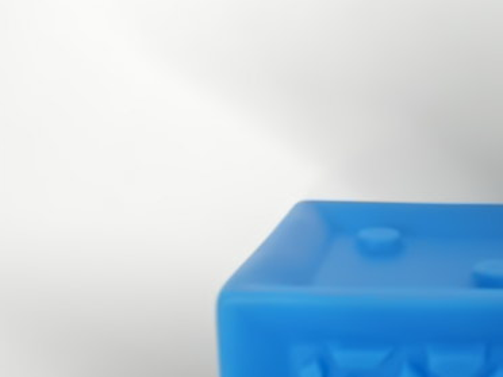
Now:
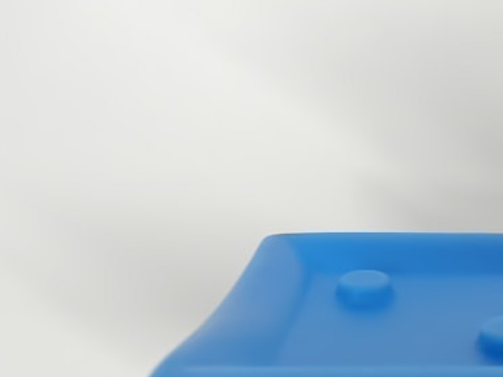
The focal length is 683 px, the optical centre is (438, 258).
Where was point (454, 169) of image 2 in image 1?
[471, 190]
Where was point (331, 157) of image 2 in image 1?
[298, 172]
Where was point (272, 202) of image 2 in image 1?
[217, 233]
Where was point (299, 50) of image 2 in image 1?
[250, 21]
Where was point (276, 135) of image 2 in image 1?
[220, 142]
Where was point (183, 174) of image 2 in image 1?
[91, 196]
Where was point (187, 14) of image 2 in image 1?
out of view
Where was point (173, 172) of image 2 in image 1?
[78, 192]
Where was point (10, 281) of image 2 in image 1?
out of view
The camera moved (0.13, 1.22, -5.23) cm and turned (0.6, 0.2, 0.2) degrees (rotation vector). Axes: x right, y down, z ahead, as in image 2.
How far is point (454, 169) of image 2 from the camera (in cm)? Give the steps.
Same point in image 1: (471, 190)
Lens distortion: small
Corrected for the turn = (471, 190) rotated by (-0.6, -0.2, -0.2) degrees = (468, 197)
Disparity in y = 197 - 169 = 28 px
Pixels from centre = 197 - 258 = -61 px
Depth = (focal length * move down - pixels from centre * move ahead) / disparity = (683 * 1.22 - (-61) * (-5.23)) / 28 = (833.26 - 319.03) / 28 = 514.23 / 28 = 18.4 cm
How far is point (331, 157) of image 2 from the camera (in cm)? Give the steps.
Same point in image 1: (298, 172)
Lens distortion: small
Corrected for the turn = (298, 172) rotated by (-0.6, -0.2, -0.2) degrees = (295, 180)
Disparity in x = 295 - 331 = -36 px
Pixels from centre = 295 - 438 = -143 px
Depth = (focal length * move right - pixels from centre * move ahead) / disparity = (683 * 0.13 - (-143) * (-5.23)) / (-36) = (88.79 - 747.89) / (-36) = -659.1 / (-36) = 18.3 cm
